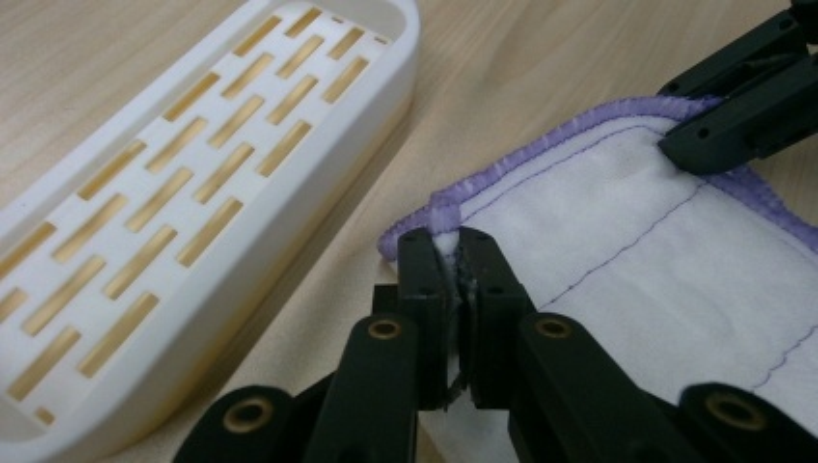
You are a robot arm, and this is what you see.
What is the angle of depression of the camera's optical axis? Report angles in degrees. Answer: 66
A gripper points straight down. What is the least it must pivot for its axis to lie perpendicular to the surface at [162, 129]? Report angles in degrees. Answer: 1
